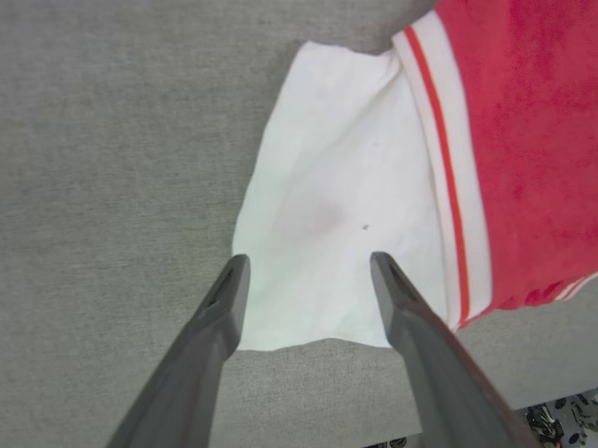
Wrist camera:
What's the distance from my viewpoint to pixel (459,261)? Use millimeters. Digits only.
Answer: 162
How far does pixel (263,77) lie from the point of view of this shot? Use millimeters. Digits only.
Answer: 139
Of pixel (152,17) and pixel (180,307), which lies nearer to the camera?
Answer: pixel (152,17)
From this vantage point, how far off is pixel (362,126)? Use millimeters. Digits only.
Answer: 136
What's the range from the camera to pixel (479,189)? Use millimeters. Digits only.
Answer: 153
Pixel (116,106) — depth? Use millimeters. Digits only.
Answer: 136
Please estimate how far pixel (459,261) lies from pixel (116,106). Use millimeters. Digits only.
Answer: 185
